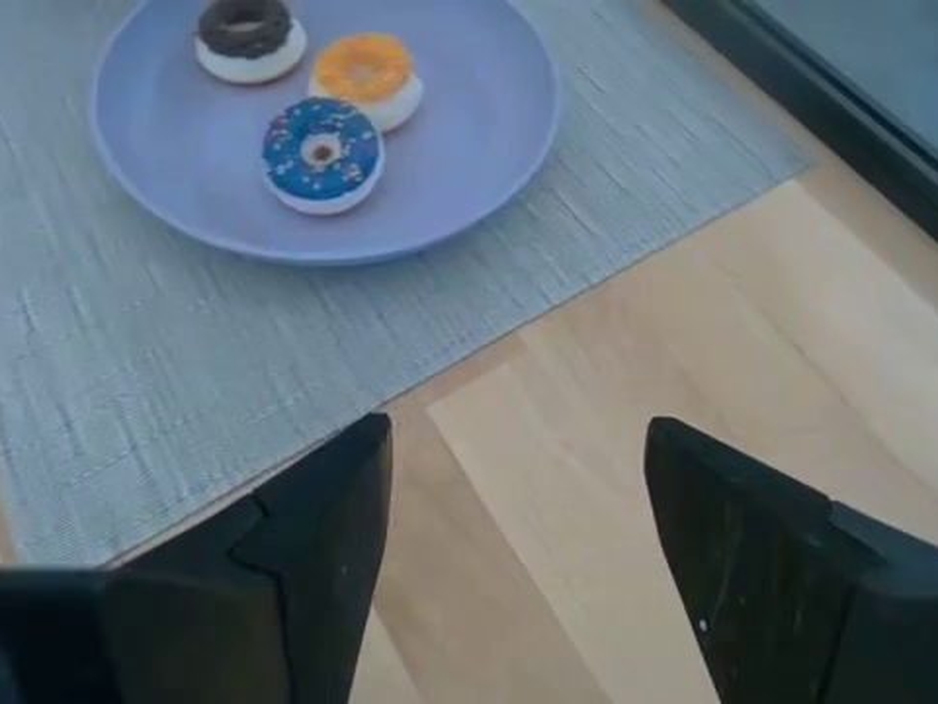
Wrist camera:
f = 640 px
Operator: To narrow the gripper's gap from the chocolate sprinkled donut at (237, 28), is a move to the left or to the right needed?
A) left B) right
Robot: A
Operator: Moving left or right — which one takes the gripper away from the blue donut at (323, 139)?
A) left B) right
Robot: B
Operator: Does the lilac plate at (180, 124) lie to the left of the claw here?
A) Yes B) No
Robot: A
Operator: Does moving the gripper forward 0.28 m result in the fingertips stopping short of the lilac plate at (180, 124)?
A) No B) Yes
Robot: A
